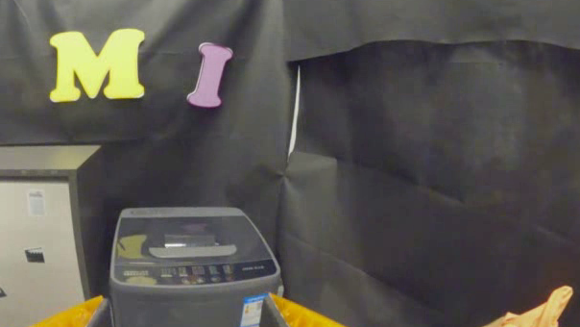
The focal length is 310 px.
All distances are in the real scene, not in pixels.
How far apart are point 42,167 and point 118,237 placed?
1.056ft

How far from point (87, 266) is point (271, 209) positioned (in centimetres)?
86.6

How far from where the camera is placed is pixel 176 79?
1.100m

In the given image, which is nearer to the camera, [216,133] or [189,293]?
[189,293]

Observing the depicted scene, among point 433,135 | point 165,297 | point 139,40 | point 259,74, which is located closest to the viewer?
point 165,297

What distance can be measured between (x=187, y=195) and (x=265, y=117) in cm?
50.4

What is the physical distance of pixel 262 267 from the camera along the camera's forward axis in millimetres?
729

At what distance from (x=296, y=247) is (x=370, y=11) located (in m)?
1.043

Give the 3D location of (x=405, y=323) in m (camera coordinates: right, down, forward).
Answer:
(0.463, 0.607, 0.896)

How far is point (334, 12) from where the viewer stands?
0.937m

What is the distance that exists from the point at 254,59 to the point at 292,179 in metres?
0.593

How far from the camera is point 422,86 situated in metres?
0.859

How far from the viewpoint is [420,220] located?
2.957ft

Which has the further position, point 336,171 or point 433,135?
point 336,171

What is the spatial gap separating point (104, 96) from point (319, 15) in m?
0.861

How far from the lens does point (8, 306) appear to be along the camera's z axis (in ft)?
1.426

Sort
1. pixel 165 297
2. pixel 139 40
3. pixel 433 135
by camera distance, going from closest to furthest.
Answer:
pixel 165 297 → pixel 433 135 → pixel 139 40

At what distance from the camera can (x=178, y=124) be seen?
1164mm

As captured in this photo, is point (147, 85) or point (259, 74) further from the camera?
point (259, 74)

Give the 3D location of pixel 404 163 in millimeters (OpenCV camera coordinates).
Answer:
(370, -4, 935)

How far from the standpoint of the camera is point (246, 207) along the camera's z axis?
1.352m

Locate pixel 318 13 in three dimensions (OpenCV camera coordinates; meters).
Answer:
(0.146, -0.609, 0.998)

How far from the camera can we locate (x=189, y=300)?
0.614 m
